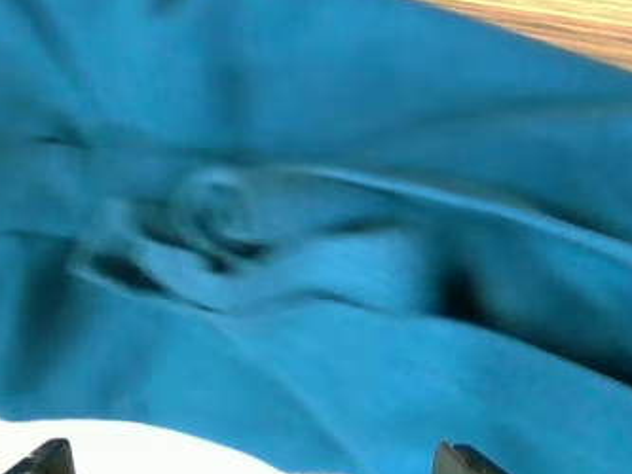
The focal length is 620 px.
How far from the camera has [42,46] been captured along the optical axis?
25.2cm

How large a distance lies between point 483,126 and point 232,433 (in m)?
0.16

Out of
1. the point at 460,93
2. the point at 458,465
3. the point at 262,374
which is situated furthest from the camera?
the point at 262,374

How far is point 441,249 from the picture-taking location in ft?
0.69

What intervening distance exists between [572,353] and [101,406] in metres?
0.19

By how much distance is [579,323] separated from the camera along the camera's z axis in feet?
0.70

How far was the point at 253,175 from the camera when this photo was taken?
0.21 metres

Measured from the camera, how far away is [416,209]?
208 mm

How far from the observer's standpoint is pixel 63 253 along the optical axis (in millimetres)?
247

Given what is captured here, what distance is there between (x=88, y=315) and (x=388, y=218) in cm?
14.0

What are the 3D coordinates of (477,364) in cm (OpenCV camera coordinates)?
(5.1, 4.1, 19.9)

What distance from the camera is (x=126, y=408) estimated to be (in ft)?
0.88

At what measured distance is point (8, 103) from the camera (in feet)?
0.85

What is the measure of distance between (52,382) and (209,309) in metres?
0.10

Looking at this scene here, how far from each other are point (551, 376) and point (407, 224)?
0.07m

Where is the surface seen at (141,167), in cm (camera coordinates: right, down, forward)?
(-7.0, -2.8, 24.3)

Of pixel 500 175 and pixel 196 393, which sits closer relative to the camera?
pixel 500 175

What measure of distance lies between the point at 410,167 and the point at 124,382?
0.508 feet

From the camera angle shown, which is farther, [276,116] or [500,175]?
[276,116]

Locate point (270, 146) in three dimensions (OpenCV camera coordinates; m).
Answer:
(-0.019, -0.036, 0.246)

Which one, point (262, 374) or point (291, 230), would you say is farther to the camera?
point (262, 374)

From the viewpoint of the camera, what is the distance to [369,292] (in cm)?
19.8

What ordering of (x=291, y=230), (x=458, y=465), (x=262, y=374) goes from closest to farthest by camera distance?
1. (x=458, y=465)
2. (x=291, y=230)
3. (x=262, y=374)
